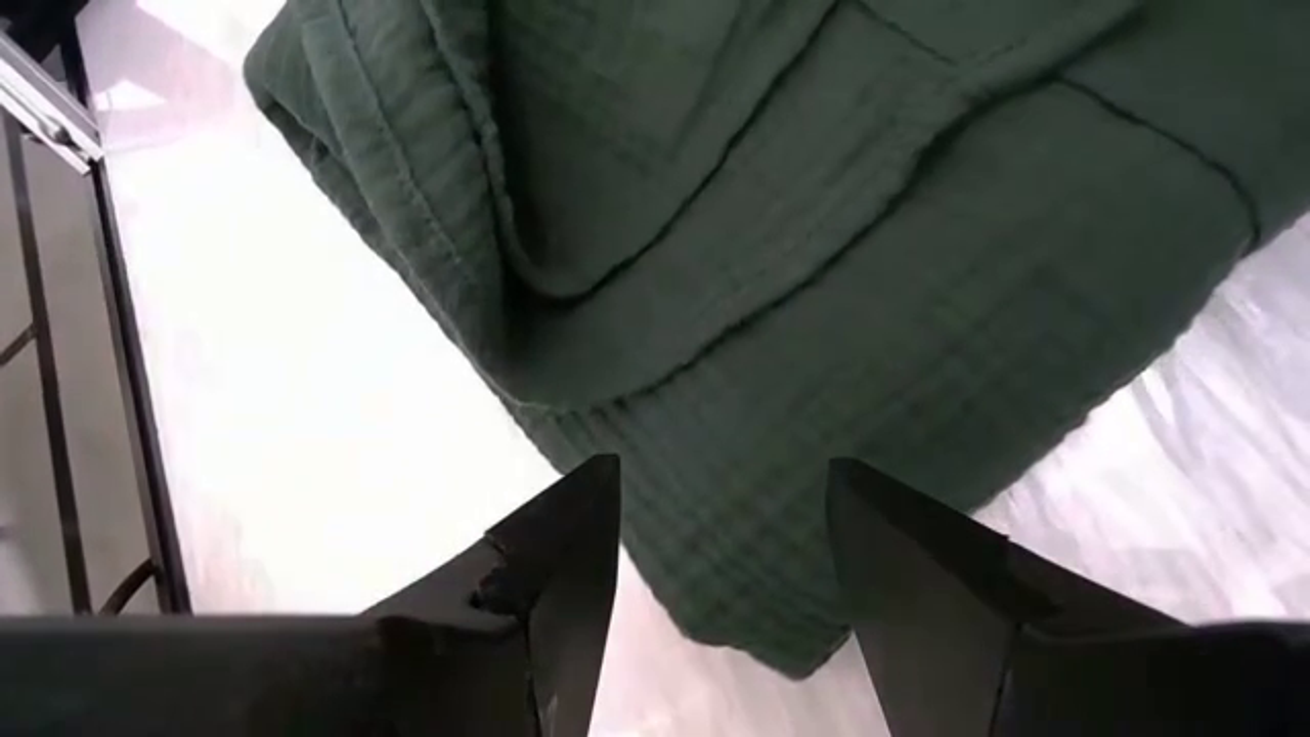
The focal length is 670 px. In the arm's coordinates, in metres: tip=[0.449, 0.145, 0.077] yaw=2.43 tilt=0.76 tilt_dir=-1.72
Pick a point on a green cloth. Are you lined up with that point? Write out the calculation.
Green cloth: at (789, 234)
Where the gripper would land, going straight down: (776, 497)
Offset right in the image ≈ 0.007 m
Offset up in the image ≈ 0.055 m
Image right, in the arm's axes = (cos(yaw), sin(yaw)) = (cos(2.43), sin(2.43)) = (-0.757, 0.653)
Image up, in the arm's axes = (-sin(yaw), cos(yaw)) = (-0.653, -0.757)
Move = offset right · image right + offset up · image up = 0.007 · (-0.757, 0.653) + 0.055 · (-0.653, -0.757) = (-0.041, -0.037) m
Target = tip + move = (0.449, 0.145) + (-0.041, -0.037) = (0.408, 0.108) m
Length of the move = √((-0.041)² + (-0.037)²) = 0.055 m
Lined up (within 0.02 m)? 0.055 ≥ 0.02, so no
